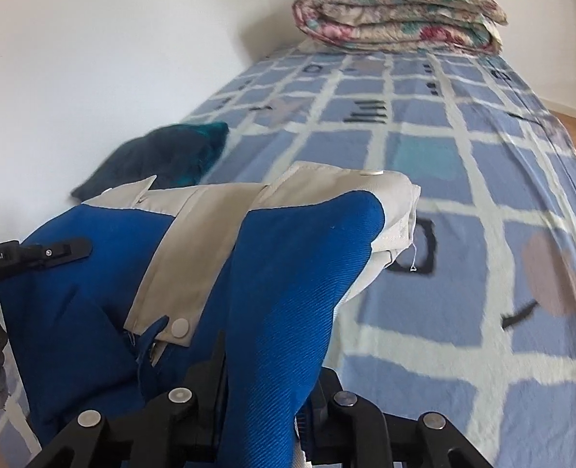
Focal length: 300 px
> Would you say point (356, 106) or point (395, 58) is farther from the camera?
Point (395, 58).
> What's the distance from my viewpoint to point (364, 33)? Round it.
85 centimetres.
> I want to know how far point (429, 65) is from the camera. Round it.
72 centimetres.
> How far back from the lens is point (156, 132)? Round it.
54 centimetres.
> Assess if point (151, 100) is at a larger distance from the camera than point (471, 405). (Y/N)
Y.
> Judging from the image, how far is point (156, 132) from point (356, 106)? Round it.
42 centimetres.
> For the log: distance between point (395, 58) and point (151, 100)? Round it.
77 centimetres.
